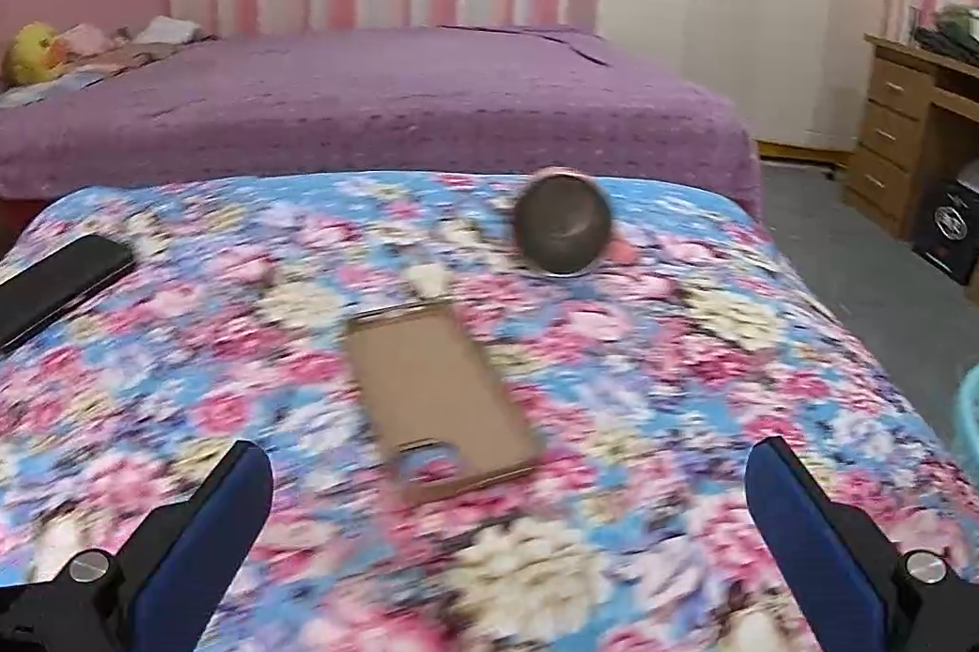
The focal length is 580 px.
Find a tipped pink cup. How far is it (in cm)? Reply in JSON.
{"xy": [563, 232], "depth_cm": 45.1}
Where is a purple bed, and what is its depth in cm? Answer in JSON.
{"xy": [337, 110], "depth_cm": 103.9}
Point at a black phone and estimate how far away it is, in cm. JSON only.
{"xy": [51, 288], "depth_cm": 34.5}
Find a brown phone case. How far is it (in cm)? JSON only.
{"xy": [441, 401], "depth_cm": 30.0}
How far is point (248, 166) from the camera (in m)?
1.035
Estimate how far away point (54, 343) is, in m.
0.308
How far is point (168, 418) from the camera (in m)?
0.272
